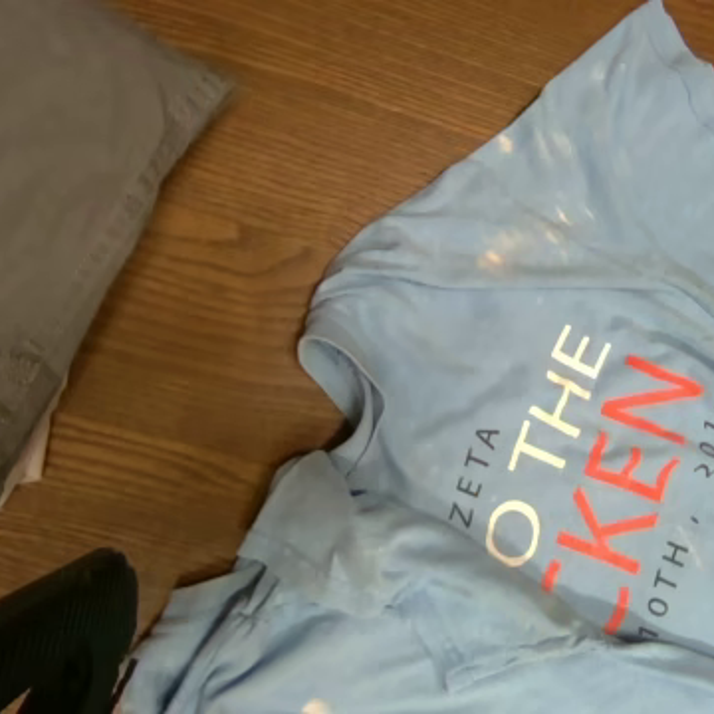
Input: Estimate how far the light blue T-shirt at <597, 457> sits to the left or right of the gripper tips.
Output: right 3.6 in
Input: Relative move from jaws to the grey garment at <8, 116>?
Output: left 7.1 in / up 1.8 in / forward 8.3 in
Input: How much does the wrist need to advance for the fingertips to be even with the light blue T-shirt?
Output: 9.9 in
